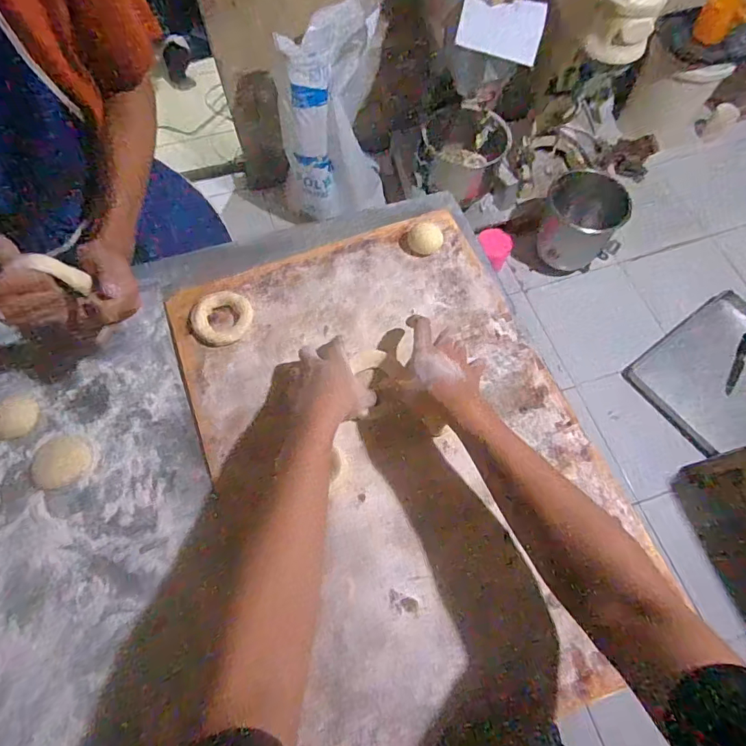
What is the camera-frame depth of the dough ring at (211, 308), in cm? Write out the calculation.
Opposite edges: (188, 318), (253, 318)
Physical size across the view ~ 8.7 cm
Apparent size = 253 - 188 = 65 px
Focal length ~ 470 px
Depth = focal length * physical size / apparent size = 470 * 8.7 / 65 = 62.9 cm
